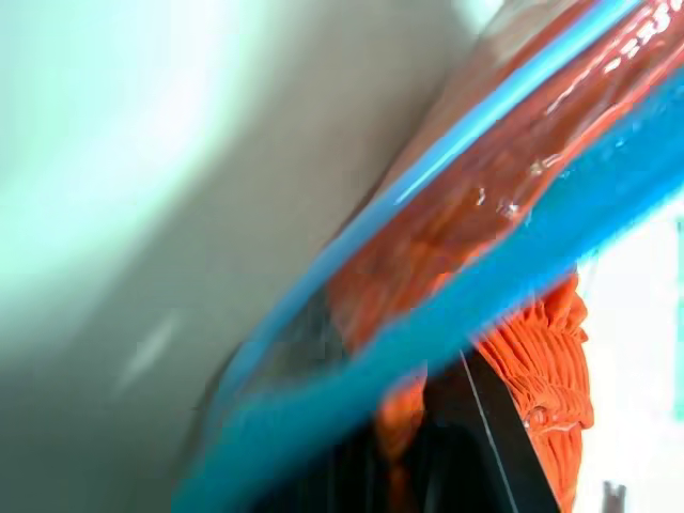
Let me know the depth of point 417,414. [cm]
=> The depth is 6.3 centimetres.
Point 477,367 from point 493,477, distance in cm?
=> Somewhere around 1.8 centimetres.
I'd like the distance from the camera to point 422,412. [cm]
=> It's roughly 6.3 centimetres from the lens.
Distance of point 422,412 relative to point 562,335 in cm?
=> ~7.4 centimetres
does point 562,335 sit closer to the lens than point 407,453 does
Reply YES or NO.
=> NO
